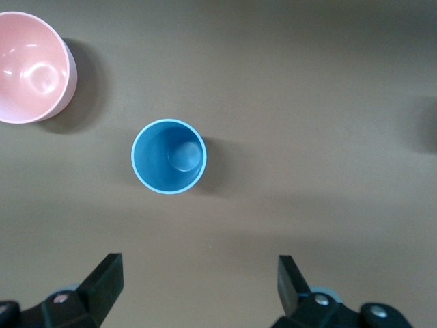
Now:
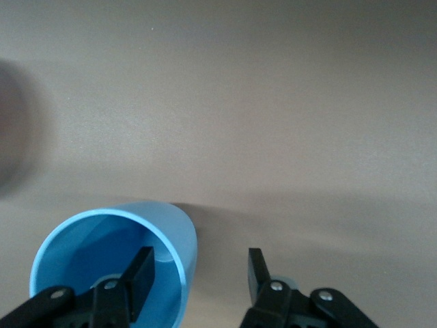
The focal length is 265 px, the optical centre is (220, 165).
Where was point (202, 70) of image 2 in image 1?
[209, 52]
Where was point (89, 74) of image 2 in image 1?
[136, 53]
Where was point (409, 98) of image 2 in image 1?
[333, 74]
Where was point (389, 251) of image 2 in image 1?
[318, 166]
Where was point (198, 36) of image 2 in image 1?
[207, 31]
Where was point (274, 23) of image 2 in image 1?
[254, 24]
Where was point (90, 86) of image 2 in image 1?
[137, 60]
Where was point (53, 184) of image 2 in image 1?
[113, 123]
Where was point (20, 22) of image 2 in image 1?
[91, 17]
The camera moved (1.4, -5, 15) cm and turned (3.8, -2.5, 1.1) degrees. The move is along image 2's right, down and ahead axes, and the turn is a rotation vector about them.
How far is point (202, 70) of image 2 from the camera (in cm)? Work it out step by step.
Same point in image 1: (209, 52)
Lens distortion: small
Corrected for the turn = (209, 52) rotated by (-3.8, 2.5, -1.1) degrees = (219, 72)
Shift in x = 219 − 202 = 17 px
Pixels from centre = 219 − 220 = -1 px
Depth = (focal length × move right − pixels from centre × move ahead) ÷ shift = (265 × 1.4 − (-1) × 15) ÷ 17 = (371 − (-15)) ÷ 17 = 386 ÷ 17 = 22.7 cm
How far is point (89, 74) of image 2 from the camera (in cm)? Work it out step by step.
Same point in image 1: (136, 53)
Lens distortion: small
Corrected for the turn = (136, 53) rotated by (-3.8, 2.5, -1.1) degrees = (149, 76)
Shift in x = 149 − 89 = 60 px
Pixels from centre = 149 − 220 = -71 px
Depth = (focal length × move right − pixels from centre × move ahead) ÷ shift = (265 × 1.4 − (-71) × 15) ÷ 60 = (371 − (-1065)) ÷ 60 = 1436 ÷ 60 = 23.9 cm
